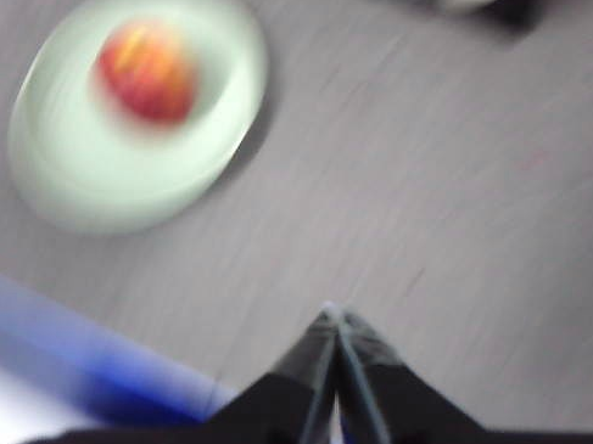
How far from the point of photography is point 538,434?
0.188 ft

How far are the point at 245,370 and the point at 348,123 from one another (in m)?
0.217

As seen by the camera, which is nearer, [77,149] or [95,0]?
[77,149]

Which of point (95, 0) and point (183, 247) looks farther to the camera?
point (95, 0)

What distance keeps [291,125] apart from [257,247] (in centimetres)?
11.1

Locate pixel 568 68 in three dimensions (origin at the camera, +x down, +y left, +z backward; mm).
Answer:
(-132, -232, -455)

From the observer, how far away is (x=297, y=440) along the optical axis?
77mm

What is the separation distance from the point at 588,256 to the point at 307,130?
244 millimetres

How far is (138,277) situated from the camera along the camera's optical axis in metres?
0.440

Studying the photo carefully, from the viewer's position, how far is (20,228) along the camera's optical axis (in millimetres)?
466

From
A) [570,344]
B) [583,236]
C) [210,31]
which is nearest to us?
[570,344]

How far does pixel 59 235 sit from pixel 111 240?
0.044 meters

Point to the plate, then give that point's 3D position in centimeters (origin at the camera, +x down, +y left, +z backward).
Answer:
(74, 170), at (-4.3, 18.5, -47.8)

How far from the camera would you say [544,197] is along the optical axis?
16.51 inches

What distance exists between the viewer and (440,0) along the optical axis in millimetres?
479

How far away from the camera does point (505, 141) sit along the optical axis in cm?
44.1

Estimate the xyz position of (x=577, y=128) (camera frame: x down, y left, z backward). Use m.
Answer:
(-0.077, -0.231, -0.436)

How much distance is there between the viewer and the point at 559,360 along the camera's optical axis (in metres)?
0.376

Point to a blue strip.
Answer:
(48, 339)
